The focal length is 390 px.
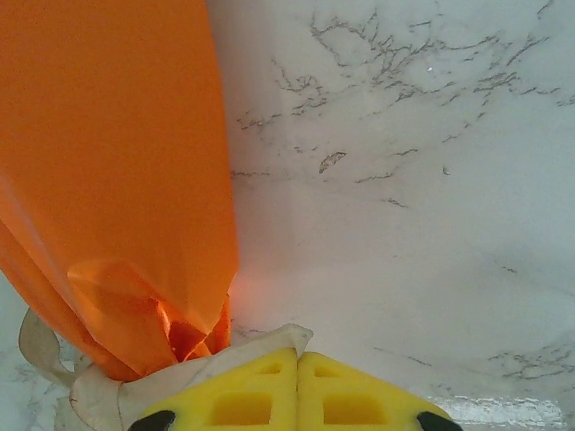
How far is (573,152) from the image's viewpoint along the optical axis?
138 mm

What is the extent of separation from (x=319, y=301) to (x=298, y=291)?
0.45 inches

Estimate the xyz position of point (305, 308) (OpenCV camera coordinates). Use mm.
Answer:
(9, 45, 191)

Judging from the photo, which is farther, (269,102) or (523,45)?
(269,102)

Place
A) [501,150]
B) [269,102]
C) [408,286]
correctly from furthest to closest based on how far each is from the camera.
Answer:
[269,102] → [408,286] → [501,150]

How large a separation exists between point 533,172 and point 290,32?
0.389 feet

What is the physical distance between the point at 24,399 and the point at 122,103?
0.29 meters

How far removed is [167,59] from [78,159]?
50mm

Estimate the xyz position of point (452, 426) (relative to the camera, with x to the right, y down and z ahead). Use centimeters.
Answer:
(2.6, 3.3, 6.0)

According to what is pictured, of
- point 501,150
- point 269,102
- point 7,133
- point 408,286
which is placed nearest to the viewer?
point 7,133

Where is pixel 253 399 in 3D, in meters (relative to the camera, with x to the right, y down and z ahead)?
(-0.006, 0.034, 0.071)

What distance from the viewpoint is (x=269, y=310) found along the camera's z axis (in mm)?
200

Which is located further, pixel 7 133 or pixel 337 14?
pixel 337 14

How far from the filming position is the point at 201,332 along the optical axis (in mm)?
163

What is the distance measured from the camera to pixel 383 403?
0.07 meters

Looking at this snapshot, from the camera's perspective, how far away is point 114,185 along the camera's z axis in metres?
0.14

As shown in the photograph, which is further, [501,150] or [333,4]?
[333,4]

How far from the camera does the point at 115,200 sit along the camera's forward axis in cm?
14.5

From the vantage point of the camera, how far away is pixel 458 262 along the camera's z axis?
0.518 ft

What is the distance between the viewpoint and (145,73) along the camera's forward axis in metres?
0.14

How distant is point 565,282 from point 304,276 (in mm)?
106

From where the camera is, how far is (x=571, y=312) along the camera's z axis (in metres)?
0.14

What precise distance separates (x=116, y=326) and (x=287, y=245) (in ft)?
0.27
